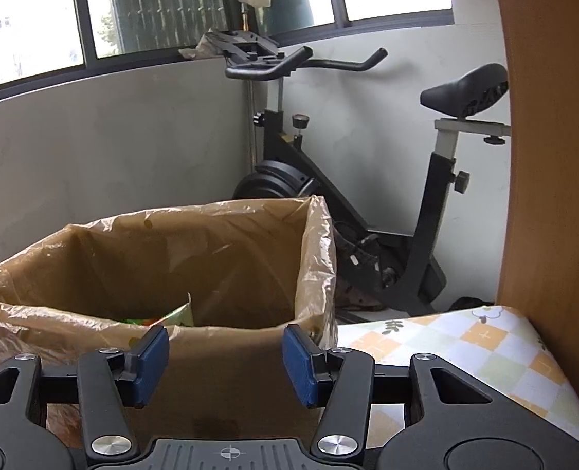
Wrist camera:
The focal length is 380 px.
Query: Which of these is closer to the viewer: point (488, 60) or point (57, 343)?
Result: Point (57, 343)
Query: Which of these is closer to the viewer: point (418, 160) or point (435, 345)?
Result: Point (435, 345)
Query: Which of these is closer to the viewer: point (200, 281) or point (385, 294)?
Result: Point (200, 281)
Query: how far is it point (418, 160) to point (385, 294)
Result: ~451 millimetres
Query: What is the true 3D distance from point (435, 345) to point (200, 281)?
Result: ~311 millimetres
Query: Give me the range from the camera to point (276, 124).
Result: ~1212 millimetres
